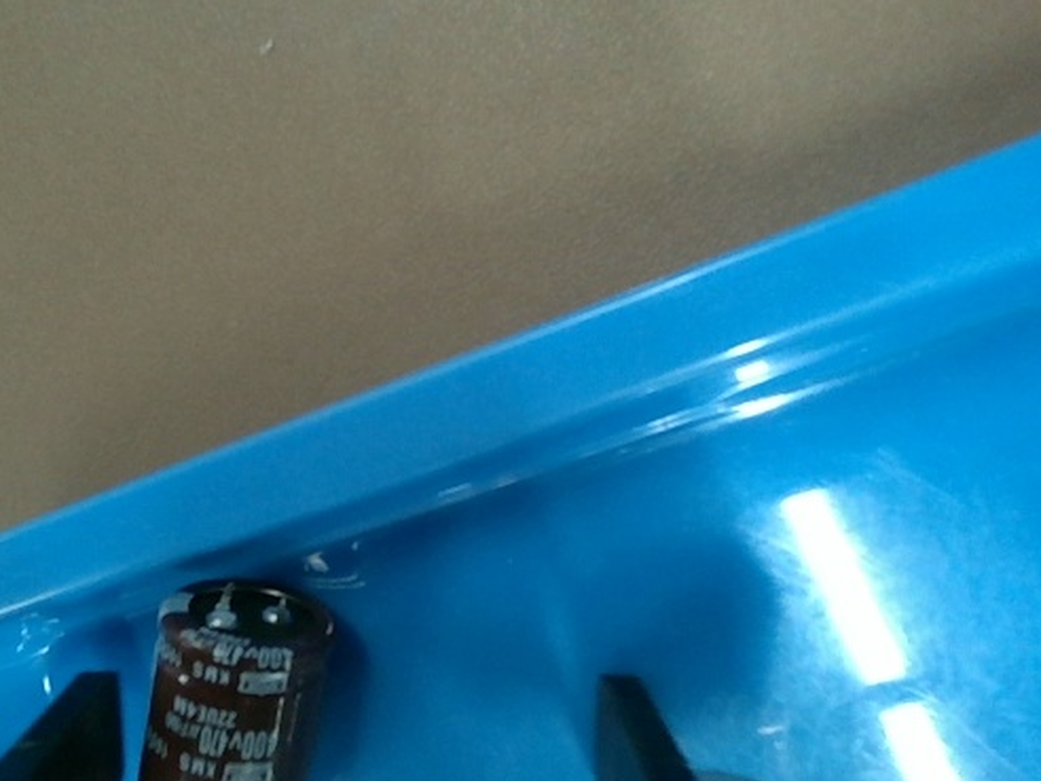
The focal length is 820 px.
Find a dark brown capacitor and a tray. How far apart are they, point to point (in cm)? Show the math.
Dark brown capacitor: pixel (231, 739), depth ≈ 12.9 cm
Tray: pixel (830, 593), depth ≈ 13.5 cm
Offset across the image ≈ 10.0 cm
Depth offset = 13.5 - 12.9 = 0.6 cm
Straight-line distance = sqrt(offset across the image^2 + depth offset^2) = sqrt(10.0^2 + 0.6^2) = 10.0 cm
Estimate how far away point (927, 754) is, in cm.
13.5
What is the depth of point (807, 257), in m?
0.102
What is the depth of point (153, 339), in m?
0.156
